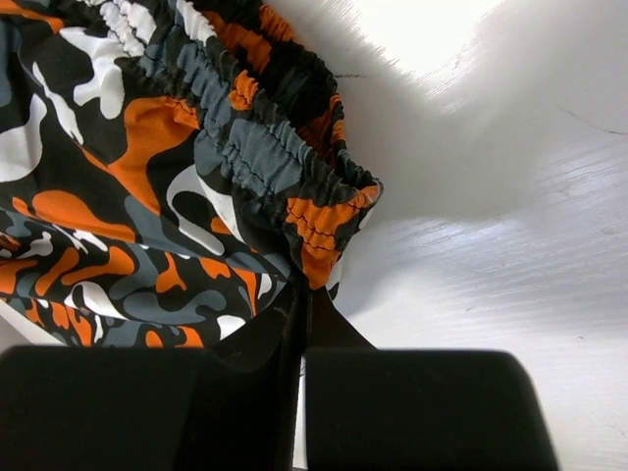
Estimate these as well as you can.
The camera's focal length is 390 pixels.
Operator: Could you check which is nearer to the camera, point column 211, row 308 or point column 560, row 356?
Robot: point column 560, row 356
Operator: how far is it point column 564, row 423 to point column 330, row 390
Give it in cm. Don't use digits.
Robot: eighteen centimetres
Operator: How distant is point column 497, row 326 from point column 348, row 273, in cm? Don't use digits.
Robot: six centimetres
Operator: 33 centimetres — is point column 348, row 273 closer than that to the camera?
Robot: yes
